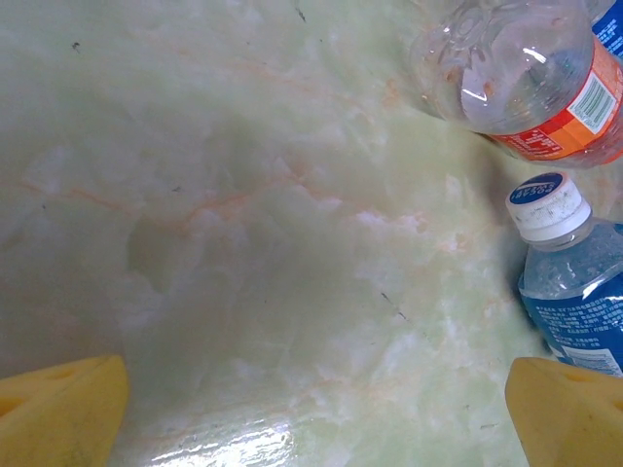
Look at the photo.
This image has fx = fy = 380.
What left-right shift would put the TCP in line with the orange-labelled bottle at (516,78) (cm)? 7.4cm right
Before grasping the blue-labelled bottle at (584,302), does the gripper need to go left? No
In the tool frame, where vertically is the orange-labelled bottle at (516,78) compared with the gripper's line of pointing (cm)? 5.4cm up
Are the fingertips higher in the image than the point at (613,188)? No
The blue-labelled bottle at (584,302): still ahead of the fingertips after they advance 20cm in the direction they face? No
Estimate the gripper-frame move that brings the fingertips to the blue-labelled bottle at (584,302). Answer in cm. 12.1cm right; 3.9cm down; 6.8cm forward
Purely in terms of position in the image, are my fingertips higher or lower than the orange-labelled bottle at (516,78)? Lower
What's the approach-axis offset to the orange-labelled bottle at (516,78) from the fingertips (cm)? 8.6cm
